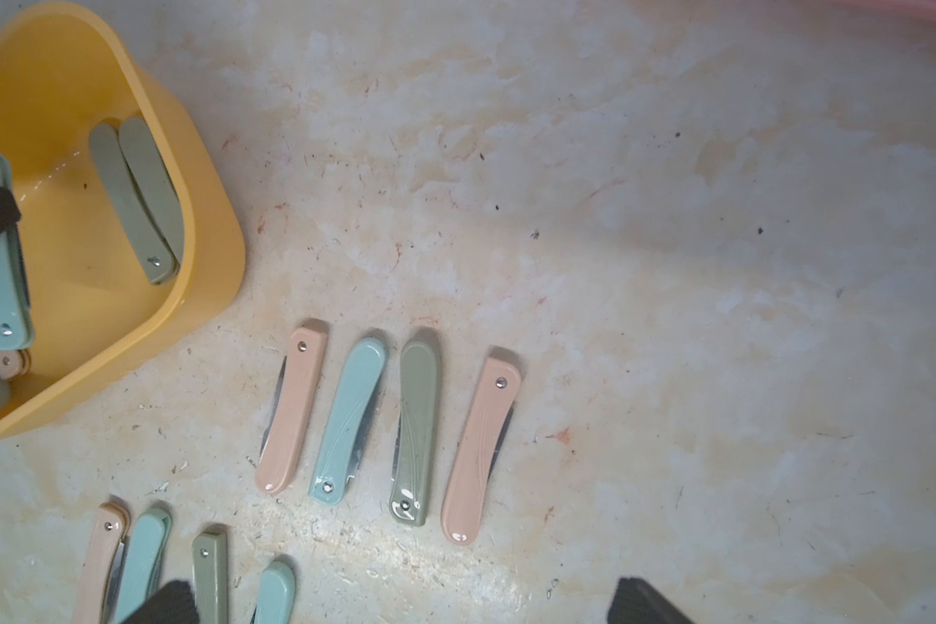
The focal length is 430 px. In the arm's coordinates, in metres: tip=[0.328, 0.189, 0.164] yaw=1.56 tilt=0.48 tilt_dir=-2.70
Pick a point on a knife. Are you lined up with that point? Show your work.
Knife: pixel (498, 386)
Spot straight below the gripper: (469, 432)
Error right in the picture ≈ 0.016 m
Error up in the picture ≈ 0.024 m
Picture right, in the arm's axes = (cos(yaw), sin(yaw)) = (cos(1.56), sin(1.56)) = (0.011, 1.000)
Picture up, in the arm's axes = (-sin(yaw), cos(yaw)) = (-1.000, 0.011)
Move = error right · picture right + error up · picture up = 0.016 · (0.011, 1.000) + 0.024 · (-1.000, 0.011) = (-0.024, 0.016) m
Goal = tip + move = (0.328, 0.189) + (-0.024, 0.016) = (0.304, 0.205) m
Length of the move = √((-0.024)² + 0.016²) = 0.029 m
Lined up (within 0.02 m)? 0.029 ≥ 0.02, so no
